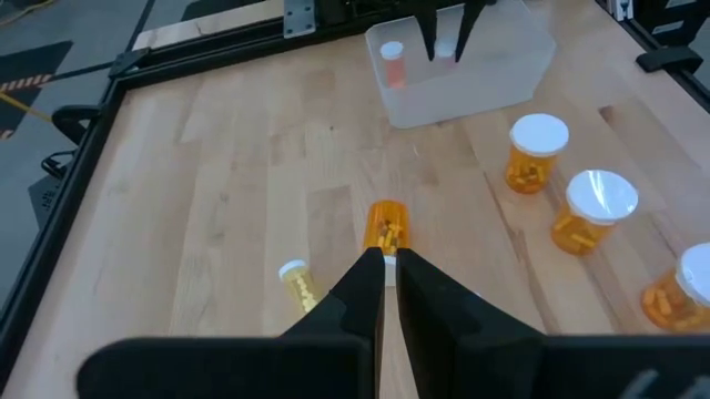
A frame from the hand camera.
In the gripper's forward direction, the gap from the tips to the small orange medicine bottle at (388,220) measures 204 millimetres.
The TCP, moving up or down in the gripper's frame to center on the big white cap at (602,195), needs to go 28 millimetres down.
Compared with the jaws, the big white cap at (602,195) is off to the right.
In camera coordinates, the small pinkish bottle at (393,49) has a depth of 408 millimetres.
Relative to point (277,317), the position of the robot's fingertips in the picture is higher.
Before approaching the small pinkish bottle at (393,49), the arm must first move 29 millimetres to the right and 81 millimetres up.
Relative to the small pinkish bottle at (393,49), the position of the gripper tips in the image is lower.
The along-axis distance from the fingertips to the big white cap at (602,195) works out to 150 millimetres.
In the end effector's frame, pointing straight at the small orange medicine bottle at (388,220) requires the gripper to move down.
